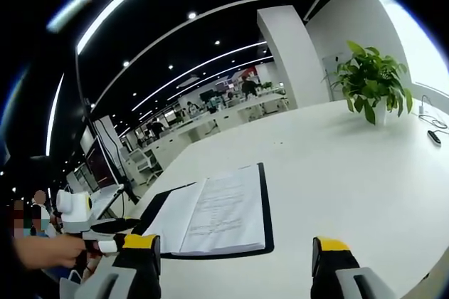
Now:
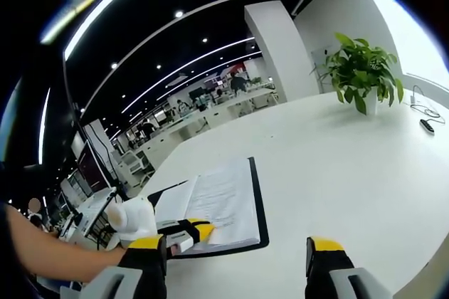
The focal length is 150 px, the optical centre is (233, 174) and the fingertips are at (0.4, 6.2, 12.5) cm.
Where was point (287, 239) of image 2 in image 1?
[293, 245]
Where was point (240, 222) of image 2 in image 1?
[246, 226]
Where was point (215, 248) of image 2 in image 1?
[220, 251]
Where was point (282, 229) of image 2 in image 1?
[288, 235]
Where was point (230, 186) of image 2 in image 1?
[239, 190]
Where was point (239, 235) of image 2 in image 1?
[245, 240]
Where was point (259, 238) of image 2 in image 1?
[264, 243]
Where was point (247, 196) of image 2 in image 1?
[254, 200]
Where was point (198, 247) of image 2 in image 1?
[203, 249]
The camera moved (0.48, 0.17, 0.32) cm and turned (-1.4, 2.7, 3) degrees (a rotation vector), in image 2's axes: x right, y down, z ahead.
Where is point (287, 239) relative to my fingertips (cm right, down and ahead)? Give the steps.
Same point in image 1: (293, 245)
Lens distortion: too large to triangulate
Estimated depth ≈ 22.1 cm
Right of the camera ≈ 9.0 cm
Down from the camera ≈ 10.8 cm
Offset = (right, down, depth) - fingertips = (9.0, 10.8, 22.1) - (0.4, 6.2, 12.5) = (8.6, 4.6, 9.6) cm
Would the fingertips close on that exact spot? no
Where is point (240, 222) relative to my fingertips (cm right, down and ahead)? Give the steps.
Same point in image 1: (246, 226)
Lens distortion: small
Corrected for the turn = (246, 226) rotated by (1.4, -2.7, -3) degrees = (241, 221)
Disparity in x = 241 - 240 = 1 px, too small to triangulate
Estimated depth ≈ 27.7 cm
Right of the camera ≈ 1.2 cm
Down from the camera ≈ 9.2 cm
Offset = (right, down, depth) - fingertips = (1.2, 9.2, 27.7) - (0.4, 6.2, 12.5) = (0.8, 3.0, 15.2) cm
Would the fingertips close on that exact spot? no
